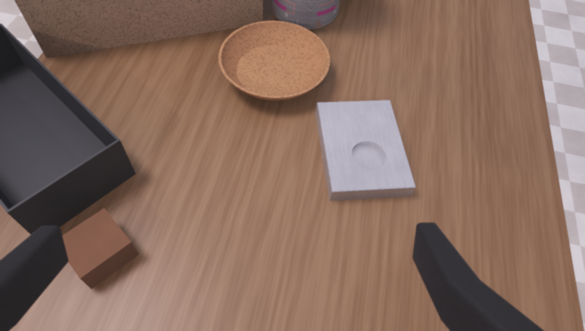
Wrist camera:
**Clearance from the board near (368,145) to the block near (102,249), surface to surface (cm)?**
13.4

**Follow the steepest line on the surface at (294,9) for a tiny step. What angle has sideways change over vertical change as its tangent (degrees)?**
0

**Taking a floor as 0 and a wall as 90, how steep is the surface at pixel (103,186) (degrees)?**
90

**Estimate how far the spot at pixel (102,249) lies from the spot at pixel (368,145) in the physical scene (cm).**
19.7

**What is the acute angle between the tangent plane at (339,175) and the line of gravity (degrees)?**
90

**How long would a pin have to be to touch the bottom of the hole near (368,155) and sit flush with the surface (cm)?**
0.4

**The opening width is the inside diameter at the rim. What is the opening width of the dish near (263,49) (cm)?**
8.9

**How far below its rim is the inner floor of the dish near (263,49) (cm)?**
1.6

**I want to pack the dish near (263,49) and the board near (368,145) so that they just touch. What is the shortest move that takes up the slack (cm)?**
1.1

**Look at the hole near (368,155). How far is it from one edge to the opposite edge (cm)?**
2.6

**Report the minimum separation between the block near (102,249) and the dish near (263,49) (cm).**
13.4

